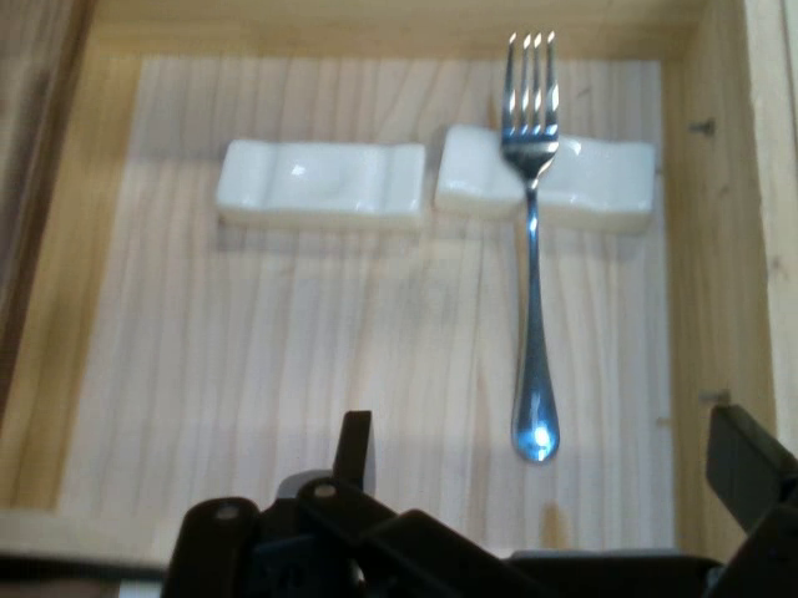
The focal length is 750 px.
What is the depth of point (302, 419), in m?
0.364
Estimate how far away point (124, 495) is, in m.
0.362
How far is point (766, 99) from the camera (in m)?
0.297
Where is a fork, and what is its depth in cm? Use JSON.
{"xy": [530, 133], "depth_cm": 36.9}
